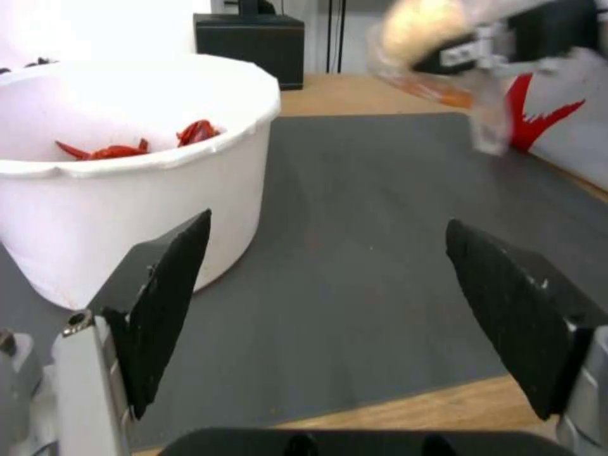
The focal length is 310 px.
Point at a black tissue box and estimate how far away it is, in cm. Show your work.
Location: (266, 40)
Edges: (197, 51), (303, 52)
Apparent size = √((303 − 197)² + (52 − 51)²) = 106 px
Physical size ≈ 20.1 cm
Distance from the camera = focal length × physical size ÷ apparent size = 310 × 20.1 ÷ 106 = 58.8 cm
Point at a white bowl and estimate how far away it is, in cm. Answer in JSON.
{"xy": [73, 216], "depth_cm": 17.6}
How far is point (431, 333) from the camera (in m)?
0.211
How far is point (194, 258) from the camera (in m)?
0.117
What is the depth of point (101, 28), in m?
0.644
